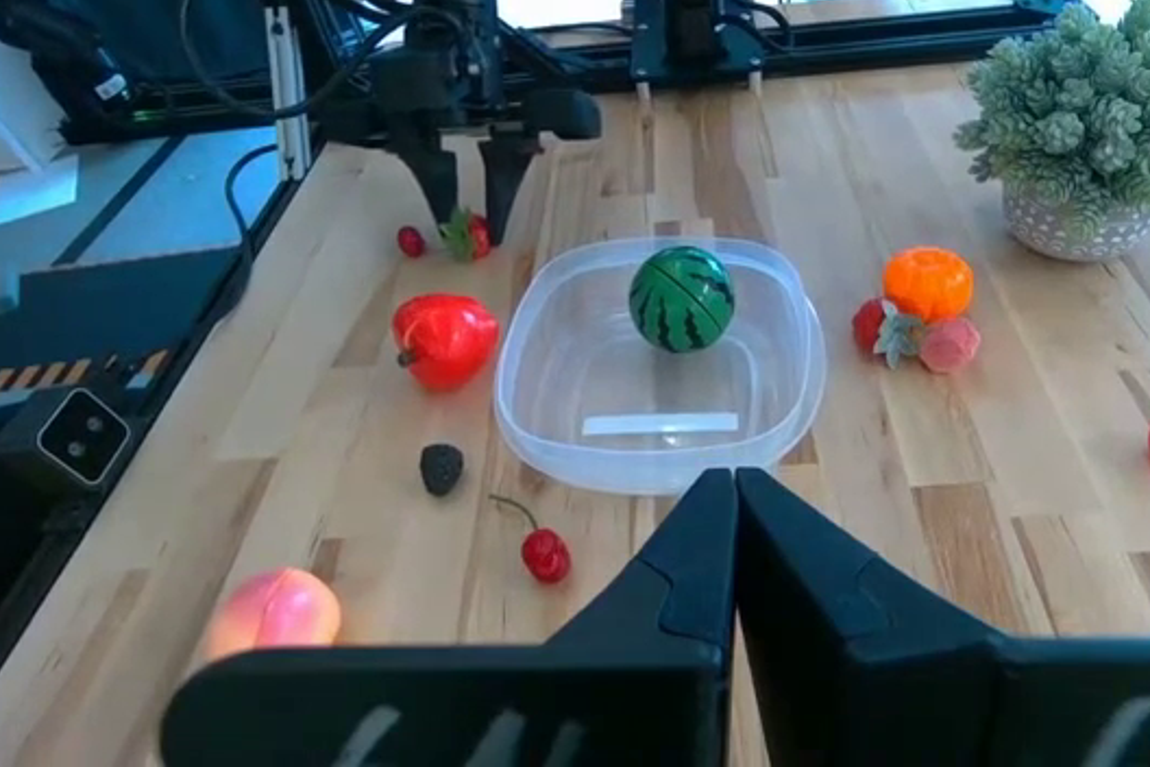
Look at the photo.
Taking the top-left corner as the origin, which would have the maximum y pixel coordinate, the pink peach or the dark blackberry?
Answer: The pink peach.
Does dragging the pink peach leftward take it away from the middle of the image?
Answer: Yes.
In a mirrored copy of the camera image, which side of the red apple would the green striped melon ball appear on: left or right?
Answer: Left.
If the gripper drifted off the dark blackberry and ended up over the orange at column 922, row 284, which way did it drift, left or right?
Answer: Right.
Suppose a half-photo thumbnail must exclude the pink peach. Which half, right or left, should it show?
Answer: Right.
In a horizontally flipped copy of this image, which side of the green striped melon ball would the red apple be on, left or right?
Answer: Right.
